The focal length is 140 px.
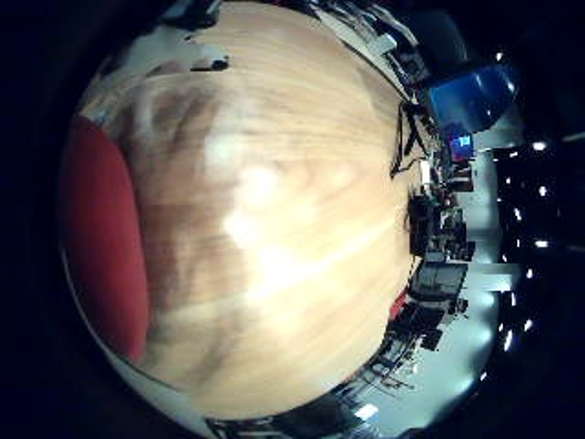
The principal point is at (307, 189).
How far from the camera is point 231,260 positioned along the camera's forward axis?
0.233ft

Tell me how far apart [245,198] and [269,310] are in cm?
8.0

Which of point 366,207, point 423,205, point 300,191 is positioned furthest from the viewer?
point 423,205

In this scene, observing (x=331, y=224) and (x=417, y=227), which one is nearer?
(x=331, y=224)

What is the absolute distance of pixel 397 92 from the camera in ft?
1.363

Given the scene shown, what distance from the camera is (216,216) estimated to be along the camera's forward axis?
68 mm

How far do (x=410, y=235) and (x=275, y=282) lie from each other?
0.434 m

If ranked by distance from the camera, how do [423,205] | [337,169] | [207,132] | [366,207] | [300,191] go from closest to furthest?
[207,132], [300,191], [337,169], [366,207], [423,205]

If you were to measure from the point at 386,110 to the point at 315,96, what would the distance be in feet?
1.102

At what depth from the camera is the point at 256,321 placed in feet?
0.245

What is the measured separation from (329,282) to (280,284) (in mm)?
48

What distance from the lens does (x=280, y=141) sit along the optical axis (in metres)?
0.090

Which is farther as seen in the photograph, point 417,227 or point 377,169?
point 417,227

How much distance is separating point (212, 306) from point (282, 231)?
6.8 centimetres

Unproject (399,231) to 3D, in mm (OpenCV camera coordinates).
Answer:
(241, 73, 301)

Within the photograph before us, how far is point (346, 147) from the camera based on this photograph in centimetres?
12.6

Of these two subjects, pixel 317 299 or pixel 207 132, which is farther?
pixel 317 299

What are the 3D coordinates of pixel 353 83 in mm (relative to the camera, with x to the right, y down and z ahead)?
(69, -167, 146)

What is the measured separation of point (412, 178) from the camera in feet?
1.236

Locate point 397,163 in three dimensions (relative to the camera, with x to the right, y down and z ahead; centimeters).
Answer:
(21.3, -8.8, 26.9)

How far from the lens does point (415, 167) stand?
0.416 metres

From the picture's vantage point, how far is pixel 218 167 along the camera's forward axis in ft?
0.225
